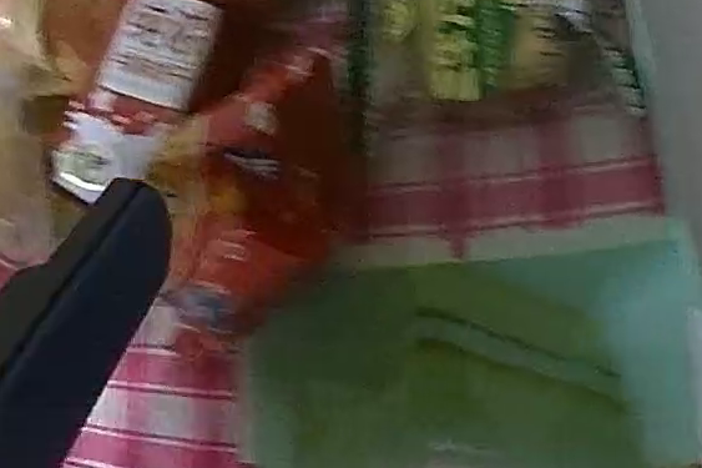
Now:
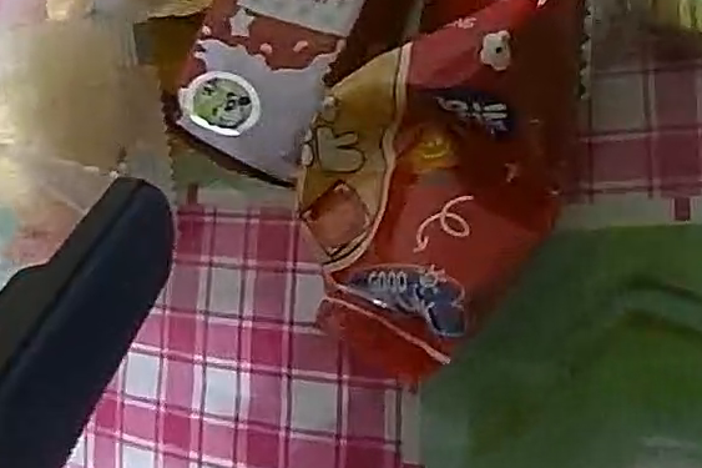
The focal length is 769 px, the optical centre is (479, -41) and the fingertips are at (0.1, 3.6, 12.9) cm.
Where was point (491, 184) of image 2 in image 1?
[270, 224]
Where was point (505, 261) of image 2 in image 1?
[277, 287]
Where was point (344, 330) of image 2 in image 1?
[192, 351]
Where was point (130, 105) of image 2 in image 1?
[20, 166]
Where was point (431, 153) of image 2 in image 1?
[226, 200]
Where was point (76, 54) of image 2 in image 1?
out of view
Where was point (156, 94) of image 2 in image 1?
[40, 157]
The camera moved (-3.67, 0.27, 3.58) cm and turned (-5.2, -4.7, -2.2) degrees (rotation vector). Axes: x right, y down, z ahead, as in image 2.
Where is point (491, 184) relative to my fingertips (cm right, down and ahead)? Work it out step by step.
Match in image 1: (270, 224)
Lens distortion: too large to triangulate
Estimated depth ≈ 12.6 cm
Right of the camera = (x − centre x) × depth ÷ focal length = (491 − 479) × 12.6 ÷ 769 = 0.2 cm
Down from the camera = (y − centre y) × depth ÷ focal length = (184 − (-41)) × 12.6 ÷ 769 = 3.7 cm
Offset = (right, down, depth) − fingertips = (0.2, 3.7, 12.6) − (0.1, 3.6, 12.9) = (0.1, 0.1, -0.3) cm
Would closing now pinch that exact spot? yes
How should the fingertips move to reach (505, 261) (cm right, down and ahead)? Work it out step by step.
Match in image 1: (277, 287)
Lens distortion: too large to triangulate
Estimated depth ≈ 11.7 cm
Right of the camera ≈ 0.4 cm
Down from the camera ≈ 4.9 cm
Offset = (right, down, depth) − fingertips = (0.4, 4.9, 11.7) − (0.1, 3.6, 12.9) = (0.3, 1.3, -1.2) cm
Would closing now pinch that exact spot? yes
